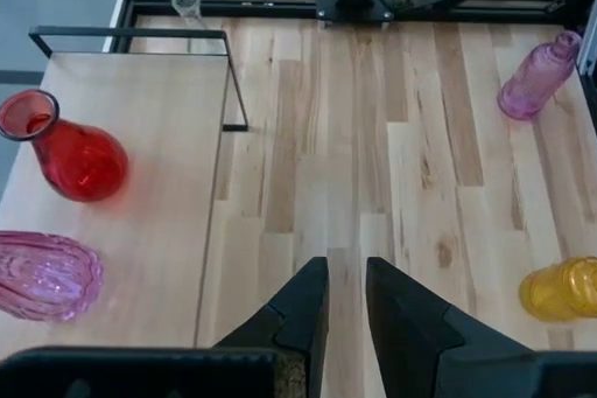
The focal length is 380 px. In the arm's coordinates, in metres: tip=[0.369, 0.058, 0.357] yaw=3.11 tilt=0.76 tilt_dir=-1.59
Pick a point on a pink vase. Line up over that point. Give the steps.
Pink vase: at (33, 271)
Spot straight below the gripper: (332, 351)
Error right in the image ≈ -0.219 m
Error up in the image ≈ 0.041 m
Image right, in the arm's axes = (cos(yaw), sin(yaw)) = (cos(3.11), sin(3.11)) = (-1.000, 0.032)
Image up, in the arm's axes = (-sin(yaw), cos(yaw)) = (-0.032, -1.000)
Move = error right × image right + error up × image up = -0.219 × (-1.000, 0.032) + 0.041 × (-0.032, -1.000) = (0.218, -0.048) m
New position = tip + move = (0.369, 0.058) + (0.218, -0.048) = (0.587, 0.010) m
Distance to move = √(0.218² + (-0.048)²) = 0.223 m
Lined up to begin with (within 0.02 m)? 0.223 ≥ 0.02, so no
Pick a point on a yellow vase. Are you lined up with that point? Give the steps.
Yellow vase: at (583, 287)
Spot straight below the gripper: (332, 351)
Error right in the image ≈ 0.254 m
Error up in the image ≈ 0.053 m
Image right, in the arm's axes = (cos(yaw), sin(yaw)) = (cos(3.11), sin(3.11)) = (-1.000, 0.032)
Image up, in the arm's axes = (-sin(yaw), cos(yaw)) = (-0.032, -1.000)
Move = error right × image right + error up × image up = 0.254 × (-1.000, 0.032) + 0.053 × (-0.032, -1.000) = (-0.256, -0.045) m
New position = tip + move = (0.369, 0.058) + (-0.256, -0.045) = (0.113, 0.013) m
Distance to move = √((-0.256)² + (-0.045)²) = 0.260 m
Lined up (within 0.02 m)? 0.260 ≥ 0.02, so no
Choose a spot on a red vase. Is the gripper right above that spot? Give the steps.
Red vase: at (83, 158)
Spot straight below the gripper: (332, 351)
Error right in the image ≈ -0.211 m
Error up in the image ≈ 0.140 m
Image right, in the arm's axes = (cos(yaw), sin(yaw)) = (cos(3.11), sin(3.11)) = (-1.000, 0.032)
Image up, in the arm's axes = (-sin(yaw), cos(yaw)) = (-0.032, -1.000)
Move = error right × image right + error up × image up = -0.211 × (-1.000, 0.032) + 0.140 × (-0.032, -1.000) = (0.207, -0.147) m
New position = tip + move = (0.369, 0.058) + (0.207, -0.147) = (0.576, -0.089) m
Distance to move = √(0.207² + (-0.147)²) = 0.254 m
Lined up (within 0.02 m)? 0.254 ≥ 0.02, so no
